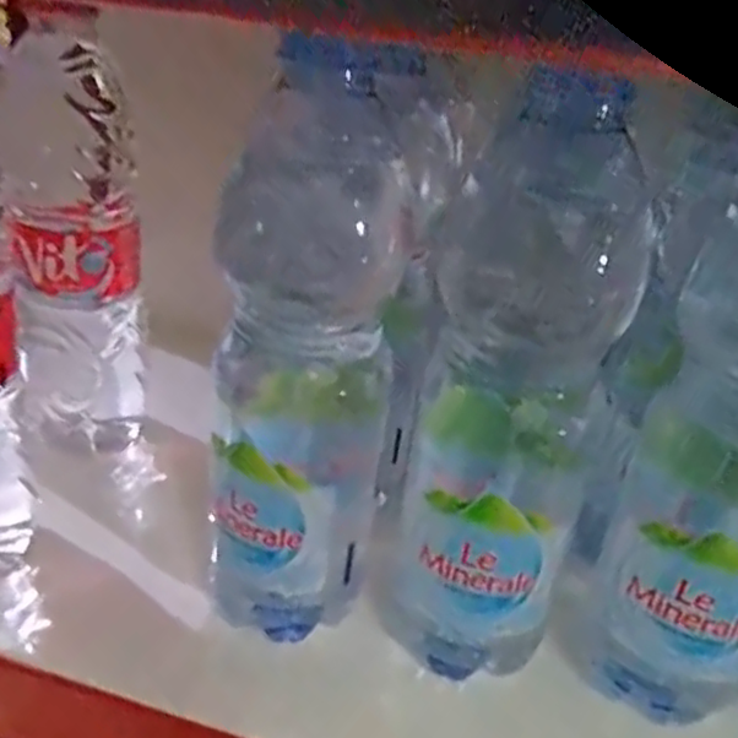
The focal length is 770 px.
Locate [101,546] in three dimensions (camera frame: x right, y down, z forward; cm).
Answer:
(-12.7, 8.4, 36.5)

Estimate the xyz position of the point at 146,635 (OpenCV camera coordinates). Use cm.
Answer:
(-10.0, 12.0, 34.6)

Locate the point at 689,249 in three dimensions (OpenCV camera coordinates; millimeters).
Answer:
(106, -39, 255)

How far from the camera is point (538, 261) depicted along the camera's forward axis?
0.871 ft

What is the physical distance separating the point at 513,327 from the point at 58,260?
0.724 feet

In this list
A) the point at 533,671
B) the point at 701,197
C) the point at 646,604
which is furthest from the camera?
the point at 533,671

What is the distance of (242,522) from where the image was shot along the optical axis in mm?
286

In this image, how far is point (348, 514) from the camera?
29.0cm

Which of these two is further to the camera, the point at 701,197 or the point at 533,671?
the point at 533,671

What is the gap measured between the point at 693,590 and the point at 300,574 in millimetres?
141

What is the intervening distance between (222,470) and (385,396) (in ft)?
0.225

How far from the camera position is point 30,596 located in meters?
0.328

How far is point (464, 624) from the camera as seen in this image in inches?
11.52

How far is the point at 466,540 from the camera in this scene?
274mm

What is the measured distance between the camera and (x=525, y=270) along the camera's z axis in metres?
0.267

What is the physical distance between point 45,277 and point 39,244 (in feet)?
0.062

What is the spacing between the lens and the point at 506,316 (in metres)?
0.271

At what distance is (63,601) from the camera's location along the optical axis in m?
0.344

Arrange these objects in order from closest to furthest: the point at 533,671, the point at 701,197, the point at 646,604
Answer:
the point at 701,197, the point at 646,604, the point at 533,671

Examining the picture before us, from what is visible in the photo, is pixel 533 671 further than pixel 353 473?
Yes

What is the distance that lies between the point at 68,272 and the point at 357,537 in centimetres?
19.1

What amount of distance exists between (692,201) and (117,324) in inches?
10.78

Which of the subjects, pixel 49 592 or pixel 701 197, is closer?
pixel 701 197
